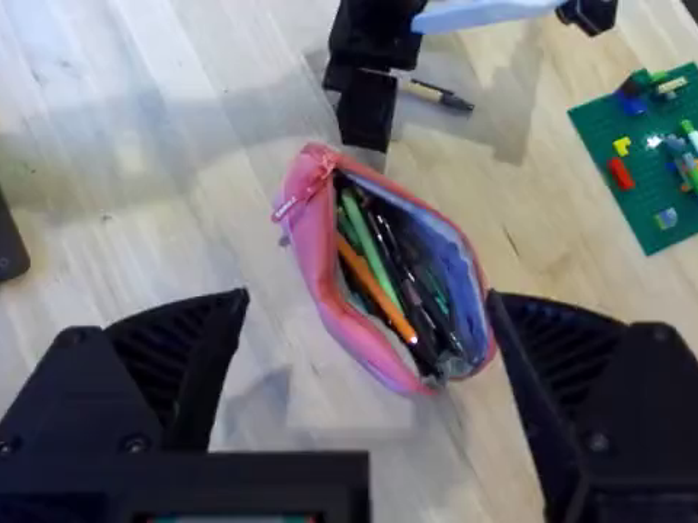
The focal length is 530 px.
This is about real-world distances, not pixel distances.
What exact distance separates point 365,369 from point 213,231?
6.94 inches

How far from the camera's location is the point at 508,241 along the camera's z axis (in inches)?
19.08

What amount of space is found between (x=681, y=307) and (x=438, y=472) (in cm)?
27.4

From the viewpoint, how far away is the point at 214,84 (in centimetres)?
49.1

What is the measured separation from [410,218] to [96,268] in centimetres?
26.2

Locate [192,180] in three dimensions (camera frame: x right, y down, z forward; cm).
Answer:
(-13.7, -7.1, 47.0)

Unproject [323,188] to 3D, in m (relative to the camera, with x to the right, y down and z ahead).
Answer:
(-0.018, -0.053, 0.386)

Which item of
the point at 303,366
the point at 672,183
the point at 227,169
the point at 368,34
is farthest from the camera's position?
the point at 672,183

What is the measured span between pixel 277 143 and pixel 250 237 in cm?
9.2

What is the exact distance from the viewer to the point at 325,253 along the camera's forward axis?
388 millimetres

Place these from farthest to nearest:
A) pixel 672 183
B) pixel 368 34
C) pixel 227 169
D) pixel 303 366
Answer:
pixel 672 183
pixel 227 169
pixel 303 366
pixel 368 34

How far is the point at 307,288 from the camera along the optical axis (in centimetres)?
45.7

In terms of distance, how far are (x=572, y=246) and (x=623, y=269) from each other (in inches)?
2.06

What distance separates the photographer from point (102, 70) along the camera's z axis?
1.587ft

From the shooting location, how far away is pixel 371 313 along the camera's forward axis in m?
0.419

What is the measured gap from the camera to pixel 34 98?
1.549ft

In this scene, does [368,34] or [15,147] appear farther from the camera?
[15,147]

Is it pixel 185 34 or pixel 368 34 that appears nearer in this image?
pixel 368 34

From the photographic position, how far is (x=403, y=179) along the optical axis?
488 millimetres

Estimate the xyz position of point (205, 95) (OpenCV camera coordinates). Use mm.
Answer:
(-131, -153, 488)

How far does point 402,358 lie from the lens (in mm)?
375

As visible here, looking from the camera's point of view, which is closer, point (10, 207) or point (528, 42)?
point (10, 207)

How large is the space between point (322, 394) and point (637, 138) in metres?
0.391
